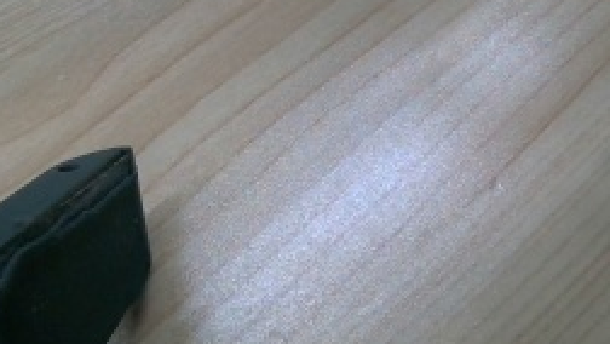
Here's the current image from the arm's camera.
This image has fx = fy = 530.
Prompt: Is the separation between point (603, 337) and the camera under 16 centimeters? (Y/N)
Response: Y

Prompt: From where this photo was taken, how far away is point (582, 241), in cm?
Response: 9.5 centimeters

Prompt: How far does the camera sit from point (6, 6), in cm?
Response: 12.8 centimeters

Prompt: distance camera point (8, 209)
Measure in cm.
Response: 6.8 centimeters

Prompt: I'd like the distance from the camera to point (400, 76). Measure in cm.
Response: 11.2 centimeters

